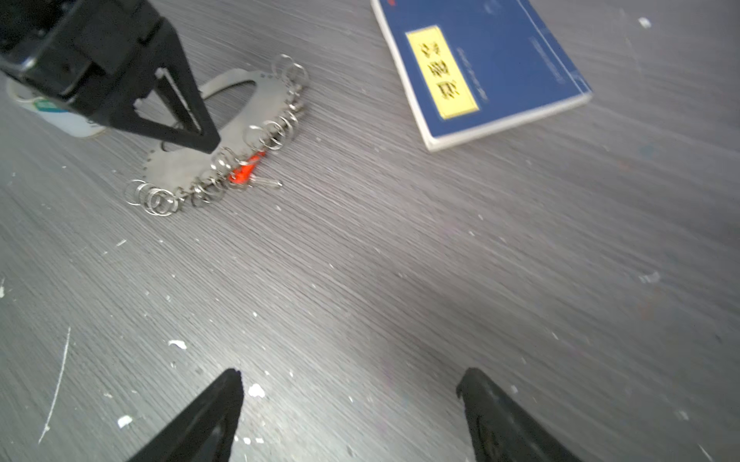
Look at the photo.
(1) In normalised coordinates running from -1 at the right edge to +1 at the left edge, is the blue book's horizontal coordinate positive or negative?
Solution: Negative
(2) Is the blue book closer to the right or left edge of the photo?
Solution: Right
